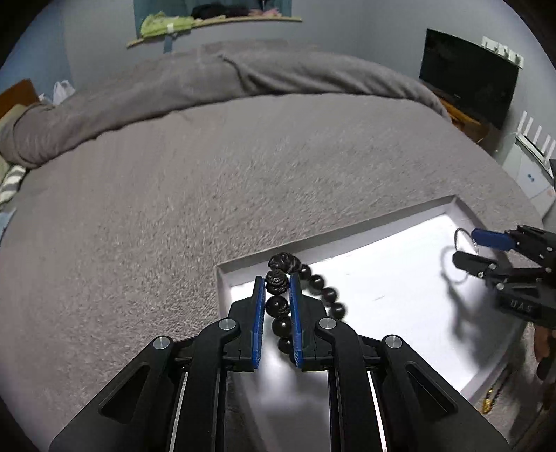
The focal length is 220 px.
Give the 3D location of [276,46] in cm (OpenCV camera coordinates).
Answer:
(-0.7, -85.2, 76.5)

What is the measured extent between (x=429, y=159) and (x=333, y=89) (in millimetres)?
358

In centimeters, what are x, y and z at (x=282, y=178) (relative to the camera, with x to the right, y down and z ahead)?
(0.6, -6.2, 27.5)

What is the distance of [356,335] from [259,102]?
0.529 m

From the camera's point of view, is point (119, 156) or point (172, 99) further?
point (172, 99)

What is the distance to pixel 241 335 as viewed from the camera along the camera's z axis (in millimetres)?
76

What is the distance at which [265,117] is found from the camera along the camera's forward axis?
1.318ft

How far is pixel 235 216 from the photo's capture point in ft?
0.776

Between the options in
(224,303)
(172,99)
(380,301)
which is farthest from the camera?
(172,99)

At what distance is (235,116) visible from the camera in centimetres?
41.3

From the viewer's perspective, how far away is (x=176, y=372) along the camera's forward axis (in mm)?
61

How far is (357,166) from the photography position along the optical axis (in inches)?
11.55

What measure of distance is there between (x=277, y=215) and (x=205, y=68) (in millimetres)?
526

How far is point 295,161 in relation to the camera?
0.299 metres

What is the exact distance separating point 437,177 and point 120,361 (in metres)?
0.484

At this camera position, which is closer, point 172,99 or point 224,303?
point 224,303

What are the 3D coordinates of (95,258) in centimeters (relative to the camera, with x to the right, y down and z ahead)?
(-23.2, 3.9, 19.9)

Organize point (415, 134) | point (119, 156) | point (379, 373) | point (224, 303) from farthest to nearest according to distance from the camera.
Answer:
1. point (415, 134)
2. point (119, 156)
3. point (224, 303)
4. point (379, 373)

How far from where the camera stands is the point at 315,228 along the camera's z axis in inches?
8.63

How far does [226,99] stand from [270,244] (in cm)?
46.3

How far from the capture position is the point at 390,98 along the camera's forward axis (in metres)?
0.543

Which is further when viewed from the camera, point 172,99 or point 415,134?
point 172,99

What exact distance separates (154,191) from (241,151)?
14.6 cm
